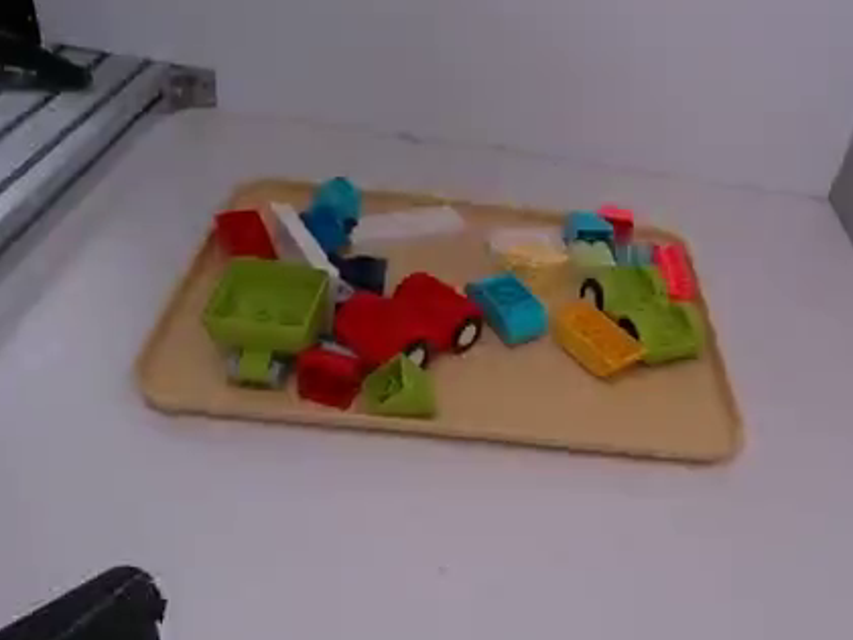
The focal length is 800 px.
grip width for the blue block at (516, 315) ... 3.7 cm.
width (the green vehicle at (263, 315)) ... 6.8 cm.
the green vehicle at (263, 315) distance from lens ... 49.8 cm.
